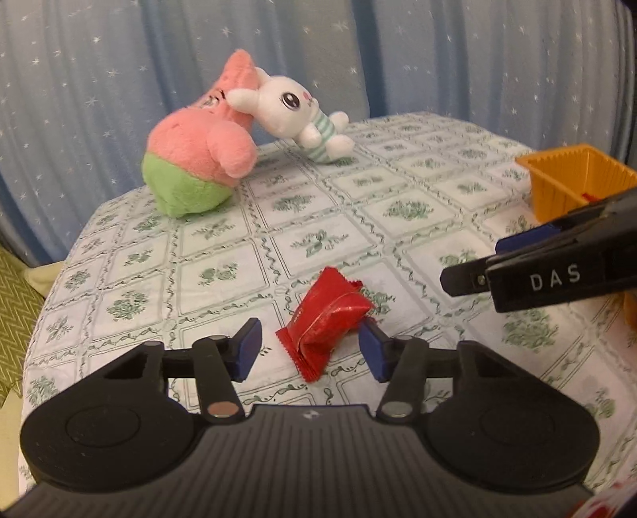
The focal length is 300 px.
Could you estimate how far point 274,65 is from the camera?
1.968ft

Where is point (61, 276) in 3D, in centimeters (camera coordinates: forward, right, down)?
(31.3, -35.4, 3.5)

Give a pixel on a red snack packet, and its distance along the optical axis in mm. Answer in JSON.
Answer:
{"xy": [327, 319], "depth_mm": 175}

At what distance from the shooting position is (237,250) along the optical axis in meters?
0.29

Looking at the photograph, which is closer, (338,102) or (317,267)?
(317,267)

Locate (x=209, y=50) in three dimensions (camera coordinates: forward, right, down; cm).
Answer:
(53.0, -22.8, -45.7)

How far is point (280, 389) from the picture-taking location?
176 mm

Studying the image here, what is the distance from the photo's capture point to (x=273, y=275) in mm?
258

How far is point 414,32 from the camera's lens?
54.8cm

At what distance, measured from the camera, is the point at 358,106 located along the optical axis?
1.972 ft

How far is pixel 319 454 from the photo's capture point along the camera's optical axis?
0.156 ft

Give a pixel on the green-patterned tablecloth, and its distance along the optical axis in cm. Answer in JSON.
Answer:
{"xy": [223, 275], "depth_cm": 26.7}

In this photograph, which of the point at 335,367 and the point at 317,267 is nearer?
the point at 335,367

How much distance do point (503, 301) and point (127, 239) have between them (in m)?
0.42

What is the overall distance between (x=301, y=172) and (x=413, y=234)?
0.692ft

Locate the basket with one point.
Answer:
(557, 179)

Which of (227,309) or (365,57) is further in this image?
(365,57)

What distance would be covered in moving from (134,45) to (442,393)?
85.5 centimetres

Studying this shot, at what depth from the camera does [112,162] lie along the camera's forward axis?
25.60 inches

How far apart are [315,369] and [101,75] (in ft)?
2.64
